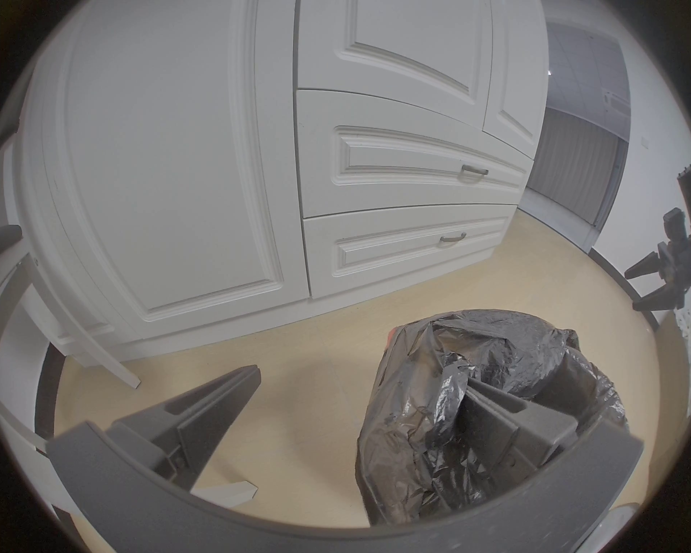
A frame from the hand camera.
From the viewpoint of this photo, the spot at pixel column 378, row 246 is 15.0 in away.
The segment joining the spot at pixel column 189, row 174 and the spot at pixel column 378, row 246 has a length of 13.5 in.
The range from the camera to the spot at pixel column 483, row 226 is 20.2 in.
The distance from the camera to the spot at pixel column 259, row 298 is 13.4 in.
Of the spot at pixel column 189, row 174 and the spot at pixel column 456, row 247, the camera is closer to the spot at pixel column 189, row 174.
